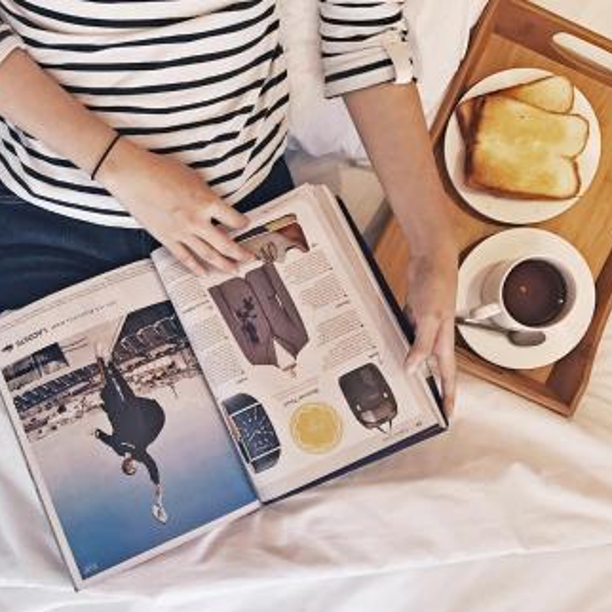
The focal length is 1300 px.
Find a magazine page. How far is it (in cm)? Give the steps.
Position in the image: (116, 420)
Opposite edges: (63, 291), (162, 550)
Apparent size = sqrt((162 - 63)^2 + (550 - 291)^2) = 277 px
Physical size: about 28.2 cm
Distance = focal length * physical size / apparent size = 1300 * 28.2 / 277 = 132.3 cm
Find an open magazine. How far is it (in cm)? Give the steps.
Position in the image: (208, 384)
Opposite edges: (25, 457), (398, 312)
Apparent size = sqrt((398 - 25)^2 + (457 - 312)^2) = 400 px
Physical size: about 40.6 cm
Distance = focal length * physical size / apparent size = 1300 * 40.6 / 400 = 131.9 cm
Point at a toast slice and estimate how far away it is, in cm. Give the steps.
Position in the image: (523, 151)
Opposite edges: (470, 135), (576, 164)
Apparent size = sqrt((576 - 470)^2 + (164 - 135)^2) = 110 px
Physical size: about 12.3 cm
Distance = focal length * physical size / apparent size = 1300 * 12.3 / 110 = 145.4 cm
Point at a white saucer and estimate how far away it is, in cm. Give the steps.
Position in the image: (508, 204)
Opposite edges: (464, 198), (590, 103)
Apparent size = sqrt((590 - 464)^2 + (198 - 103)^2) = 158 px
Physical size: about 17.6 cm
Distance = focal length * physical size / apparent size = 1300 * 17.6 / 158 = 144.8 cm
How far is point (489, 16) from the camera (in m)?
1.458
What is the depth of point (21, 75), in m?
1.249
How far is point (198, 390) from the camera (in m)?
1.327
